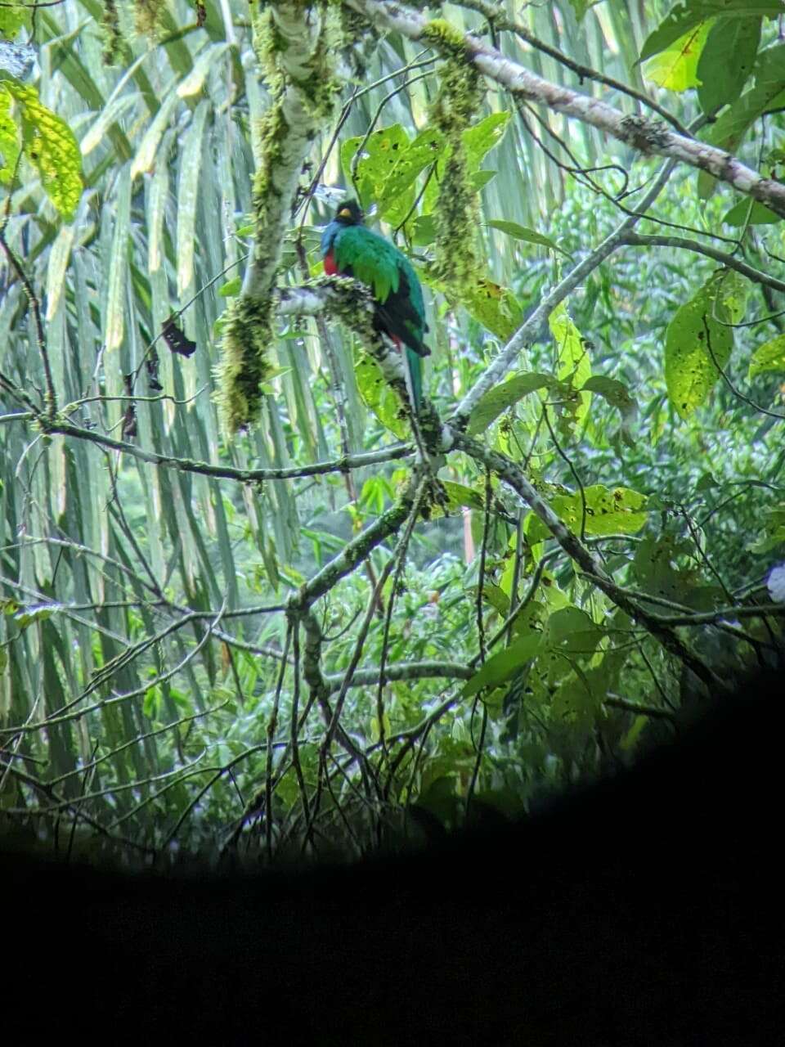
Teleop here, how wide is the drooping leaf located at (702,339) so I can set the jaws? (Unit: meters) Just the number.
0.10
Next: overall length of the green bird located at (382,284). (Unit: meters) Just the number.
0.33
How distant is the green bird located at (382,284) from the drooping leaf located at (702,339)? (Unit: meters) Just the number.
0.51
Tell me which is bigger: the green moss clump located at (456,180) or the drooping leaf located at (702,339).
green moss clump
